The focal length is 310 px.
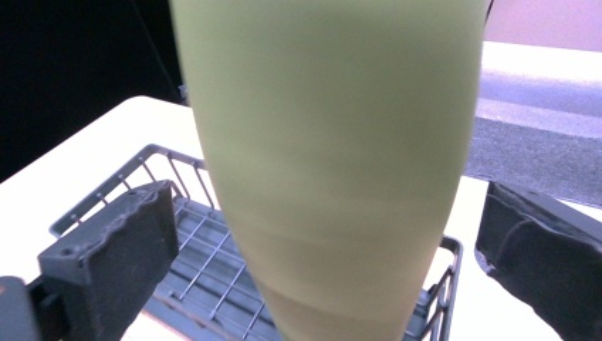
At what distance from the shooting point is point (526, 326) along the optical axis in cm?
22.0

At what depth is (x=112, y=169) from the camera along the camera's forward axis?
38.6 centimetres

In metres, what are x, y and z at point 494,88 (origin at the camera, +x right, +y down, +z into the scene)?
(0.958, -0.401, 1.511)

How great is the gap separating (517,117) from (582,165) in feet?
1.119

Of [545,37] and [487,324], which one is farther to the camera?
[545,37]

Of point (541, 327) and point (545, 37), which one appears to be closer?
point (541, 327)

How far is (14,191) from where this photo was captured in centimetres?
37.5

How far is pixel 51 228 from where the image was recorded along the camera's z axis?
187 millimetres

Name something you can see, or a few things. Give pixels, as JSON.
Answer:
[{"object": "bottle", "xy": [334, 162]}, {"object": "basket", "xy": [107, 195]}]

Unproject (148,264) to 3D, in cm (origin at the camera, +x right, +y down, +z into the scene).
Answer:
(-3.6, 2.2, 7.3)

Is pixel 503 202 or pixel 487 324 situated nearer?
pixel 503 202

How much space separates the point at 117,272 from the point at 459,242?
0.152 m

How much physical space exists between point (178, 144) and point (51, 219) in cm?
16.0

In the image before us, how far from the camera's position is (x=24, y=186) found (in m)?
0.378

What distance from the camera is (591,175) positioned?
1181 mm

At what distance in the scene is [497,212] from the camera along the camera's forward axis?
0.076m

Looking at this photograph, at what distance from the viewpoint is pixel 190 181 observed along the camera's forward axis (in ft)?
1.152

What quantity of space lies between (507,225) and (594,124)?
1810 millimetres
